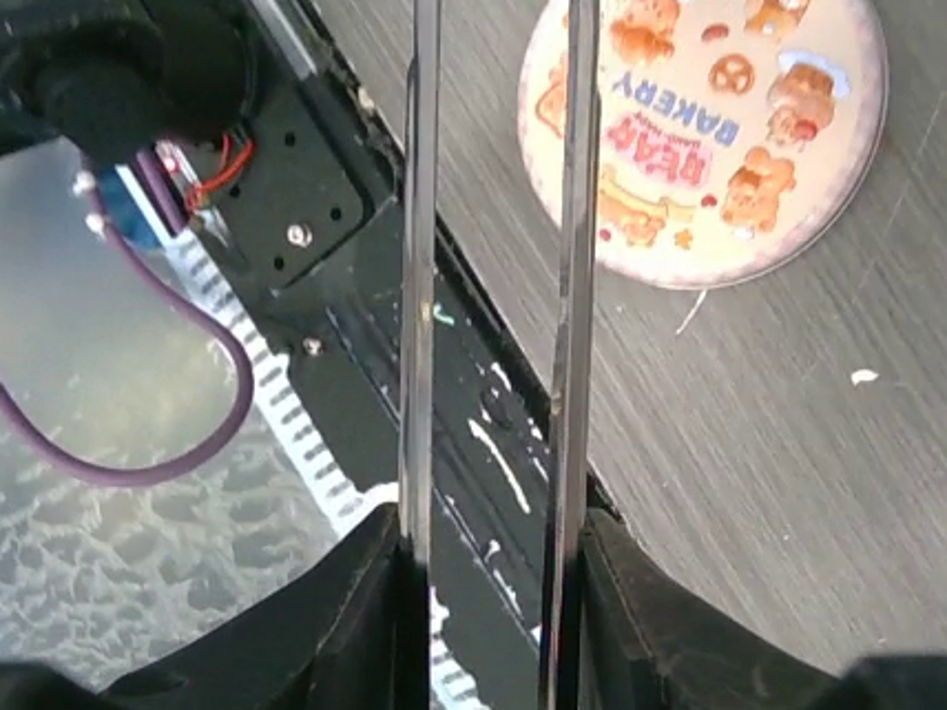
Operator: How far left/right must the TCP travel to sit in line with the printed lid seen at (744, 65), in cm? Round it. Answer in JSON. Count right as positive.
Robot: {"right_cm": 9}
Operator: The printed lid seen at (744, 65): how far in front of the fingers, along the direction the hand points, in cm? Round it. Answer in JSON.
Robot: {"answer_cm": 21}
